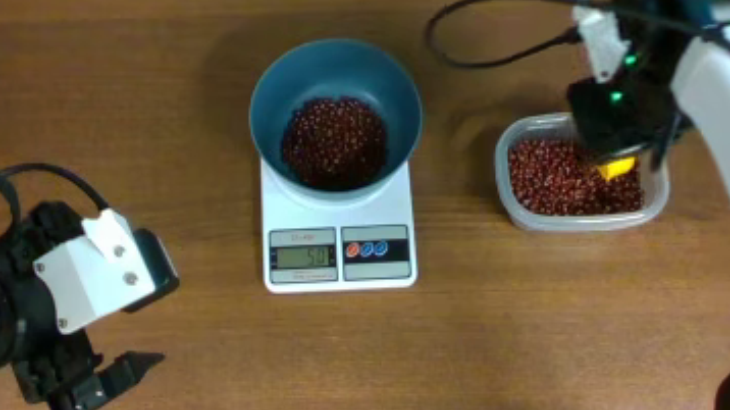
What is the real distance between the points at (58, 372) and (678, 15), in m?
0.438
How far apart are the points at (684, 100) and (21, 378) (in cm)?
45.3
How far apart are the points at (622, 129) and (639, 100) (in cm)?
6.3
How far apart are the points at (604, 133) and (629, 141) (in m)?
0.019
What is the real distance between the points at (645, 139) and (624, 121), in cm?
2.8
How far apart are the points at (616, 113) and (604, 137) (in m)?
0.024
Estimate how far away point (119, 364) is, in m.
0.602
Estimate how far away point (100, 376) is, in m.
0.606
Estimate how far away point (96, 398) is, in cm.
60.2
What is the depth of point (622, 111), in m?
0.694
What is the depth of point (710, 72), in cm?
52.8
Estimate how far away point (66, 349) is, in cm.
58.9
